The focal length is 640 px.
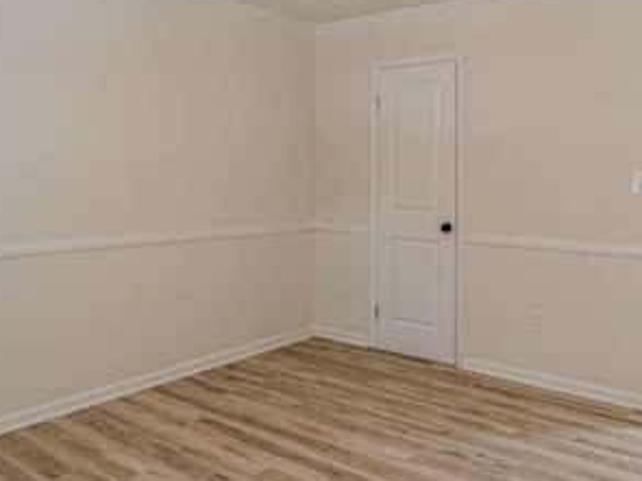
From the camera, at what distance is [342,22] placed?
4.78 meters

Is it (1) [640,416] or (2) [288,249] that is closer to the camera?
(1) [640,416]

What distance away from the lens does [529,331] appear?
414 centimetres

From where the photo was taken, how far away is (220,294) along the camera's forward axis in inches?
173

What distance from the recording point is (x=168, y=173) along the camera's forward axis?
3.95 meters

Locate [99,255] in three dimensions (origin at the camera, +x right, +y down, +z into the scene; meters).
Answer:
(-1.27, 0.08, 3.61)

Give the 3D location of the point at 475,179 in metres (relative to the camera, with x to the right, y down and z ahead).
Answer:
(1.03, -0.42, 4.29)

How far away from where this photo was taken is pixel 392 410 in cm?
367

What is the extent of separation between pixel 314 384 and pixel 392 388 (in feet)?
1.58

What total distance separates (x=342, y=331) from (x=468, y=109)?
6.42 feet

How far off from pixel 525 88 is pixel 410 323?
1825mm

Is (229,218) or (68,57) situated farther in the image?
(229,218)

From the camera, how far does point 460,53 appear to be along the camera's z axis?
4.27m

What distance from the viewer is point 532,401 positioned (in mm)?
3847

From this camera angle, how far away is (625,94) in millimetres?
3678

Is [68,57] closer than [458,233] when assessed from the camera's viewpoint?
Yes

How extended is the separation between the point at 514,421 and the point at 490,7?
99.8 inches

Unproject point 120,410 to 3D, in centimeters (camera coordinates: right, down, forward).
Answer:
(-111, 92, 360)

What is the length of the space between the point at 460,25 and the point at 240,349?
8.89 ft

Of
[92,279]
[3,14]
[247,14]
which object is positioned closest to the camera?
[3,14]

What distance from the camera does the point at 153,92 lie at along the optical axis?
3.80 meters

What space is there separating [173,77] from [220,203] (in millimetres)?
919

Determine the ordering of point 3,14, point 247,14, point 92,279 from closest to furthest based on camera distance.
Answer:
point 3,14
point 92,279
point 247,14
